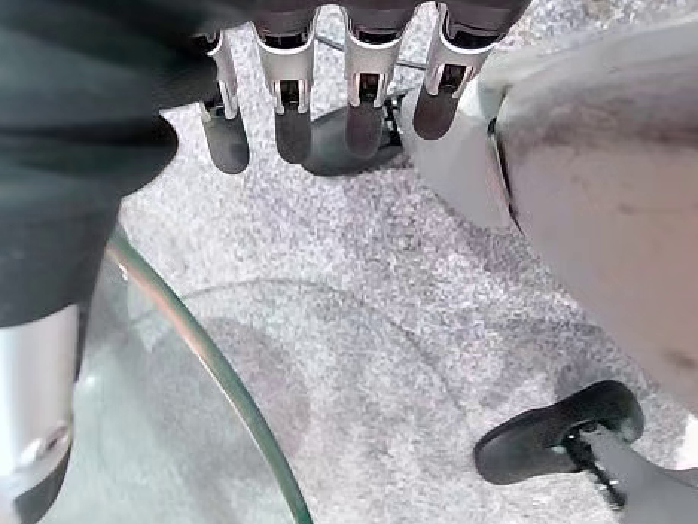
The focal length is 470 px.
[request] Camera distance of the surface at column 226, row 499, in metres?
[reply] The depth is 0.647 metres.
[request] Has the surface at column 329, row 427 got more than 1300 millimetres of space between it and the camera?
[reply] No
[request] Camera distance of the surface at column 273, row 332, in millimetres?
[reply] The camera is 588 millimetres from the surface at column 273, row 332.
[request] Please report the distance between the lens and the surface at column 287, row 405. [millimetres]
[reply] It's 612 millimetres away.
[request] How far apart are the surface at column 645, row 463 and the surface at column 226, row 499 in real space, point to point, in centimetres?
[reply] Around 50.2 centimetres.
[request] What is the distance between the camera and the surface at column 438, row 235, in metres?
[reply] About 0.563 metres from the camera.
